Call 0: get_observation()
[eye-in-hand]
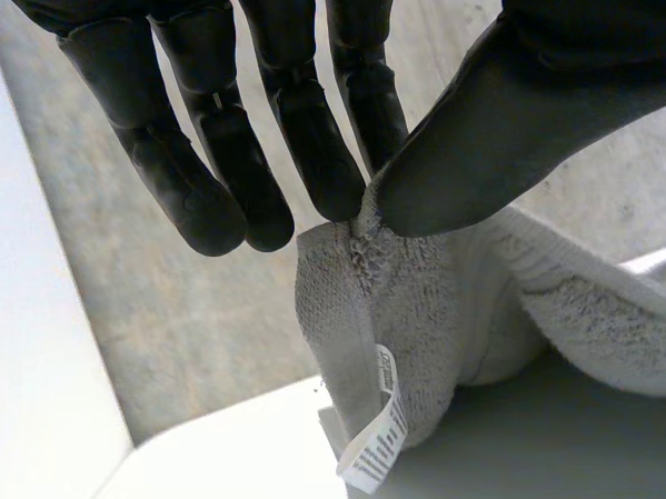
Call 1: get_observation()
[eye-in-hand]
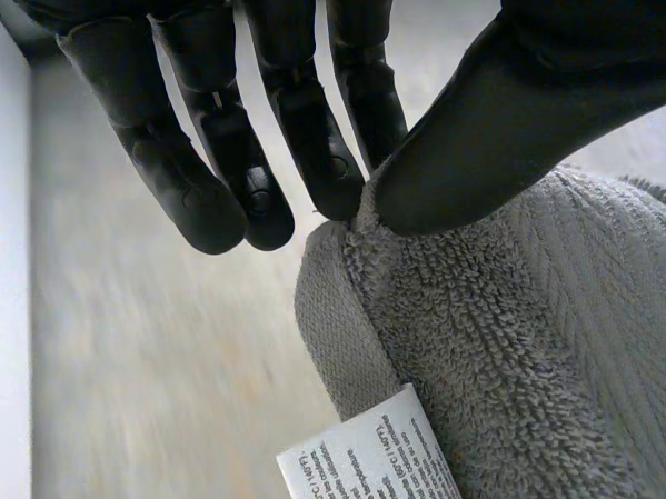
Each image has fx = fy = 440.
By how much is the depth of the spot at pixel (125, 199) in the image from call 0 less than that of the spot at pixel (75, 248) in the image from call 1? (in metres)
0.146 m
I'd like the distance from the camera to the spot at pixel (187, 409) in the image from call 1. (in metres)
0.561 m
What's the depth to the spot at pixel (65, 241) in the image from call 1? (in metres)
0.735 m
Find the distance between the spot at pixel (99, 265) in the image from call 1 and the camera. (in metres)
0.708 m
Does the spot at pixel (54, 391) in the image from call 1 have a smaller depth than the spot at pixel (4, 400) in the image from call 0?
no
